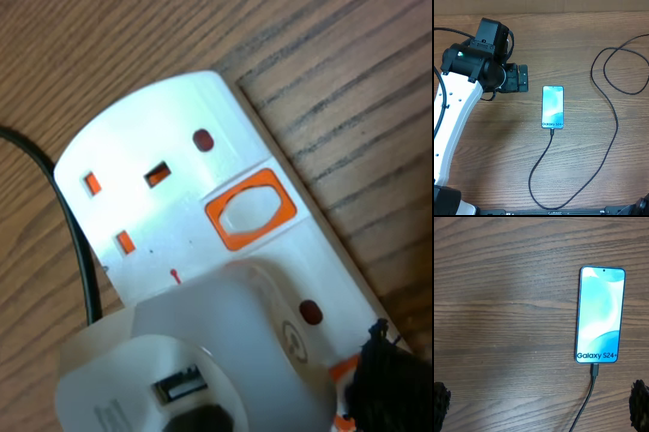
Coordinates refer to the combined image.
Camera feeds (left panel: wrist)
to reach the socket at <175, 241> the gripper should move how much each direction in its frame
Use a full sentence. The TCP reaches the socket at <175, 241> after a tool-frame translation of 0 inches to the right, 1 inch up and 1 inch forward.
